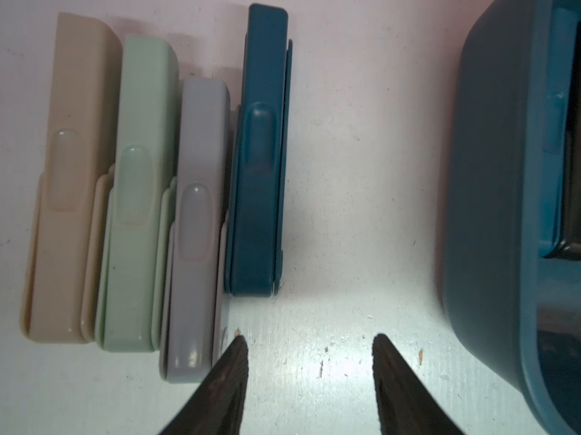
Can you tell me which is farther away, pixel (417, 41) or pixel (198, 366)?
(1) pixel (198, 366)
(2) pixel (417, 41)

2

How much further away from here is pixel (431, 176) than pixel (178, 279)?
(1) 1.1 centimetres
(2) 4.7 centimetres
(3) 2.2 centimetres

2

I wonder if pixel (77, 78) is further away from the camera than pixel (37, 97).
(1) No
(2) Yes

1

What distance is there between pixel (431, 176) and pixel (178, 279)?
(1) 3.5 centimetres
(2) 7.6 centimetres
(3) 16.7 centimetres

3

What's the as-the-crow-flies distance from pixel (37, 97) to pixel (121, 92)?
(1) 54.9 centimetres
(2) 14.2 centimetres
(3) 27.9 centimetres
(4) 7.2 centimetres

4

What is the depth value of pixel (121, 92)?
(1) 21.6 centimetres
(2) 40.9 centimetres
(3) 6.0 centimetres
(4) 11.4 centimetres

4

